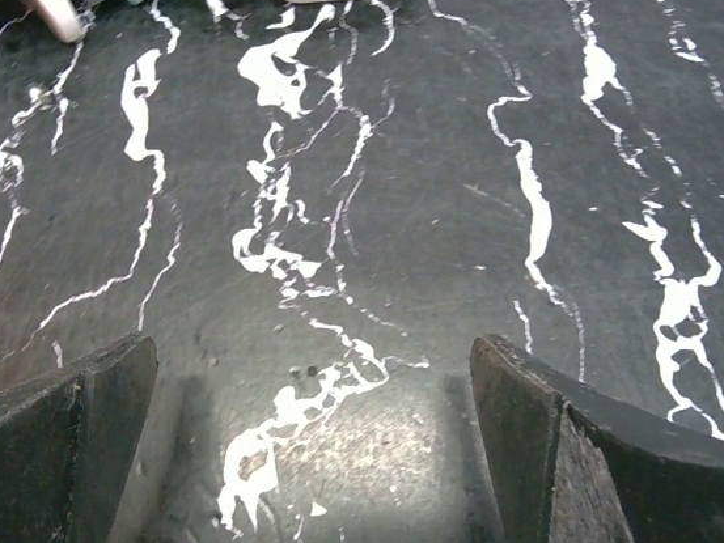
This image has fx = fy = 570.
**Question:** Find the distance between the surface at column 441, row 454 and the surface at column 545, row 512.
(A) 21.7 cm
(B) 14.7 cm
(C) 10.0 cm
(D) 6.8 cm
**Answer:** (D) 6.8 cm

**Question:** Identify whichever of the surface at column 545, row 512 and the surface at column 165, row 438 lies farther from the camera.
(A) the surface at column 545, row 512
(B) the surface at column 165, row 438
**Answer:** (B) the surface at column 165, row 438

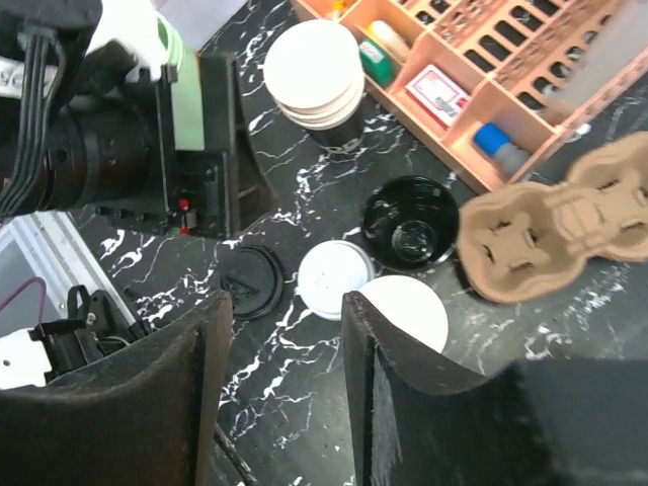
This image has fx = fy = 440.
**Question:** Find the distance between the surface at column 37, row 27 and the surface at column 430, row 62.
(A) 42.2 cm
(B) 20.3 cm
(C) 9.8 cm
**Answer:** (A) 42.2 cm

**Question:** Identify whichever of the surface at column 315, row 222 and the surface at column 161, row 171 lies farther from the camera.
(A) the surface at column 161, row 171
(B) the surface at column 315, row 222
**Answer:** (B) the surface at column 315, row 222

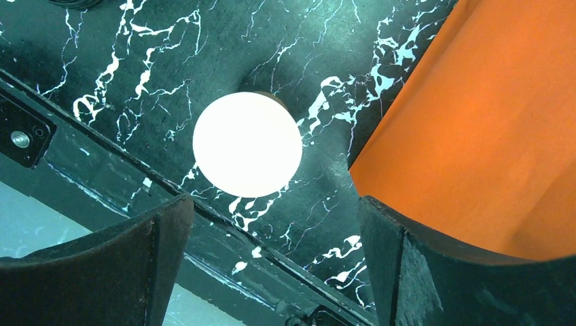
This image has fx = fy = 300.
**Question:** Find the distance between the surface at column 375, row 74 and the surface at column 445, row 270.
(A) 15.7 cm
(B) 9.3 cm
(C) 26.4 cm
**Answer:** (C) 26.4 cm

**Question:** Identify whichever of the surface at column 511, row 13 and the surface at column 102, row 242 lies farther from the camera.
(A) the surface at column 102, row 242
(B) the surface at column 511, row 13
**Answer:** (B) the surface at column 511, row 13

